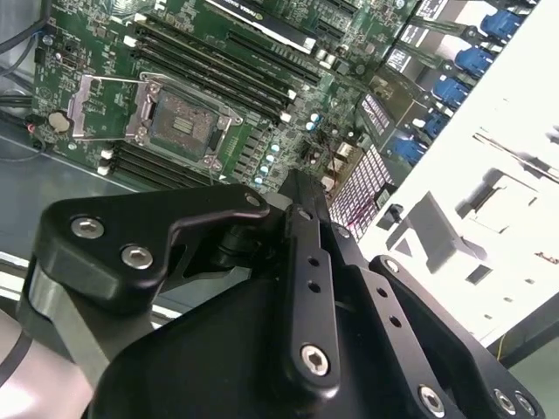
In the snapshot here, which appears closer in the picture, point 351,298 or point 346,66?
point 351,298

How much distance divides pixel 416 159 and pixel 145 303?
0.636ft

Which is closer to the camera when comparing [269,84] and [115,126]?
[269,84]

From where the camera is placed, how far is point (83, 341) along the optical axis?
0.067 meters

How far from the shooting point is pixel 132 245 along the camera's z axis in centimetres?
7.5

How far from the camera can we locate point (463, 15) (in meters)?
0.288

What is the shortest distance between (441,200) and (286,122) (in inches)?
7.97

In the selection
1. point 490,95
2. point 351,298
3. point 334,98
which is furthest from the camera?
point 334,98

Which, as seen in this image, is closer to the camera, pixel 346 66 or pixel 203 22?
pixel 346 66

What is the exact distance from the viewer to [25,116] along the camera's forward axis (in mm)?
362

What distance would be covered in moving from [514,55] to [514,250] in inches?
13.95

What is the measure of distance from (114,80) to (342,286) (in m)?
0.315

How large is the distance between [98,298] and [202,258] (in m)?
0.041

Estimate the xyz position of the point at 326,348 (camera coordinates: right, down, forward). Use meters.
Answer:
(0.009, 0.028, 0.068)

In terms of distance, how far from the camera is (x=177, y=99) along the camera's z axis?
0.330m

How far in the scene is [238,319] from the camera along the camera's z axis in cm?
7.6

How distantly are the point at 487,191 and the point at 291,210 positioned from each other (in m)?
0.344

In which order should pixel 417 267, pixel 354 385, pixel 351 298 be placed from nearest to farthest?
pixel 354 385, pixel 351 298, pixel 417 267

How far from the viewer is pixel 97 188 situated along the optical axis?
35.7 centimetres

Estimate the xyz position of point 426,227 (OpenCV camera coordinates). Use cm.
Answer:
(13.5, 1.9, 31.4)

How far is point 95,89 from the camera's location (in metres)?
0.329

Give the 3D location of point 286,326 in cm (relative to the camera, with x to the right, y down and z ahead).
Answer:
(0.2, 2.4, 6.9)

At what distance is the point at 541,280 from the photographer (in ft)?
1.515
